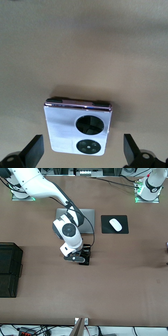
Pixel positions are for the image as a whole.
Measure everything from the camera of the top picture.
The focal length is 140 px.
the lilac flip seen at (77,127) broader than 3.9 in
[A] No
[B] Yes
[A] No
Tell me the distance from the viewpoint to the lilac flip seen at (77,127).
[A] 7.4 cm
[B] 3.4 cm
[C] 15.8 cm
[C] 15.8 cm
